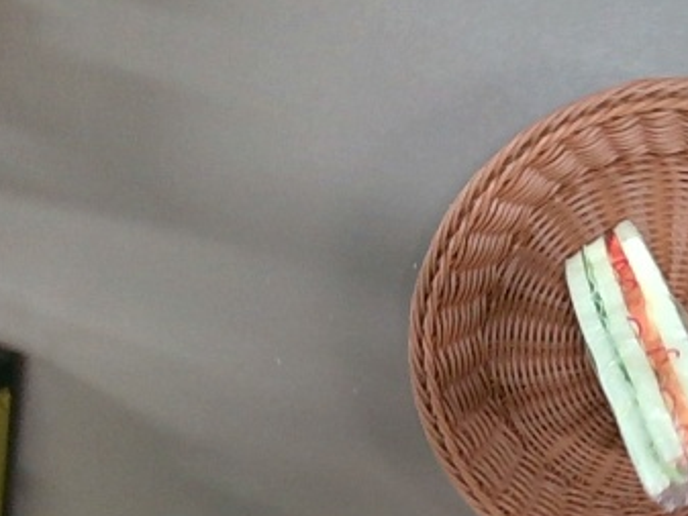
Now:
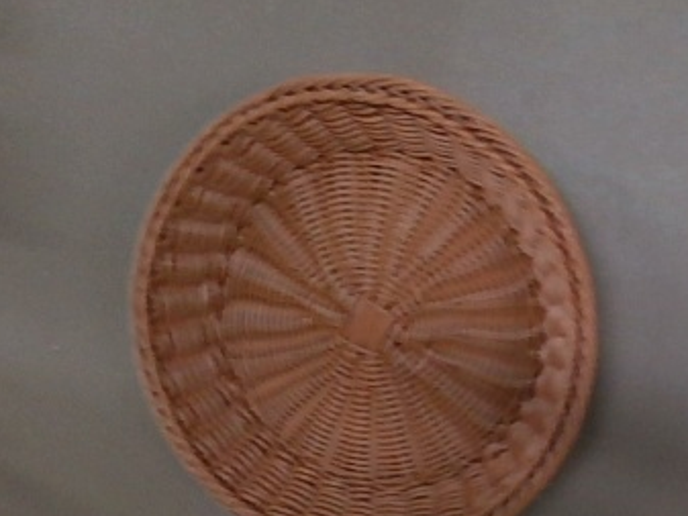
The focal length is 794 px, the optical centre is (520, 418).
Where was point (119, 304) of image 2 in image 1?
[356, 314]
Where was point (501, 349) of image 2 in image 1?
out of view
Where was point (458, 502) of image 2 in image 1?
out of view
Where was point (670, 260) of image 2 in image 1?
out of view
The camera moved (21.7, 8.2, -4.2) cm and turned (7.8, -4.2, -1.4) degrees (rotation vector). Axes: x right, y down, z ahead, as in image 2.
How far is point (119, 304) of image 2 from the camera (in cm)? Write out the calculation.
In image 1: (356, 314)
Lens distortion: small
With the camera's turn undone = (356, 314) rotated by (-7.8, 4.2, 1.4) degrees = (418, 420)
Shift in x = 418 - 119 = 299 px
Pixels from centre = 418 - 520 = -102 px
Depth = (focal length * move right - pixels from centre * move ahead) / shift = (794 * 21.7 - (-102) * (-4.2)) / 299 = (17229.8 - 428.4) / 299 = 16801.4 / 299 = 56.2 cm
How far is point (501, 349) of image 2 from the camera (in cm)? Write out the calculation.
In image 1: out of view, so can't triangulate
Estimated depth ≈ 49.9 cm
